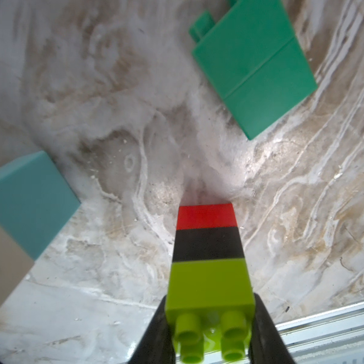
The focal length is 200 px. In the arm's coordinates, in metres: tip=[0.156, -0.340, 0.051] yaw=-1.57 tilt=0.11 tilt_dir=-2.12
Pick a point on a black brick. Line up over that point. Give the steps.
Black brick: at (207, 243)
Where the gripper would land: (206, 238)
Gap right in the picture ≈ -0.001 m
Gap up in the picture ≈ 0.024 m (as if seen from straight overhead; perspective puts the point's pixel below the landing spot)
Picture right, in the arm's axes = (cos(yaw), sin(yaw)) = (cos(-1.57), sin(-1.57)) = (0.001, -1.000)
Picture up, in the arm's axes = (-sin(yaw), cos(yaw)) = (1.000, 0.001)
Move = gap right · picture right + gap up · picture up = -0.001 · (0.001, -1.000) + 0.024 · (1.000, 0.001) = (0.024, 0.001) m
New position = tip + move = (0.156, -0.340) + (0.024, 0.001) = (0.180, -0.339) m
Length of the move = √(0.024² + 0.001²) = 0.024 m
Lined up before moving (within 0.02 m)? 0.024 ≥ 0.02, so no
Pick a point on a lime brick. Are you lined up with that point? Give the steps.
Lime brick: at (209, 283)
Where the gripper would land: (206, 238)
Gap right in the picture ≈ -0.001 m
Gap up in the picture ≈ 0.024 m (as if seen from straight overhead; perspective puts the point's pixel below the landing spot)
Picture right, in the arm's axes = (cos(yaw), sin(yaw)) = (cos(-1.57), sin(-1.57)) = (0.001, -1.000)
Picture up, in the arm's axes = (-sin(yaw), cos(yaw)) = (1.000, 0.001)
Move = gap right · picture right + gap up · picture up = -0.001 · (0.001, -1.000) + 0.024 · (1.000, 0.001) = (0.024, 0.001) m
New position = tip + move = (0.156, -0.340) + (0.024, 0.001) = (0.180, -0.339) m
Length of the move = √(0.024² + 0.001²) = 0.024 m
Lined up (within 0.02 m)? 0.024 ≥ 0.02, so no
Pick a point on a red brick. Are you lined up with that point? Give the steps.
Red brick: at (205, 216)
Where the gripper would land: (206, 238)
Gap right in the picture ≈ 0.000 m
Gap up in the picture ≈ 0.025 m
Picture right, in the arm's axes = (cos(yaw), sin(yaw)) = (cos(-1.57), sin(-1.57)) = (0.001, -1.000)
Picture up, in the arm's axes = (-sin(yaw), cos(yaw)) = (1.000, 0.001)
Move = gap right · picture right + gap up · picture up = 0.000 · (0.001, -1.000) + 0.025 · (1.000, 0.001) = (0.025, 0.000) m
New position = tip + move = (0.156, -0.340) + (0.025, 0.000) = (0.181, -0.340) m
Length of the move = √(0.025² + 0.000²) = 0.025 m
Lined up (within 0.02 m)? 0.025 ≥ 0.02, so no
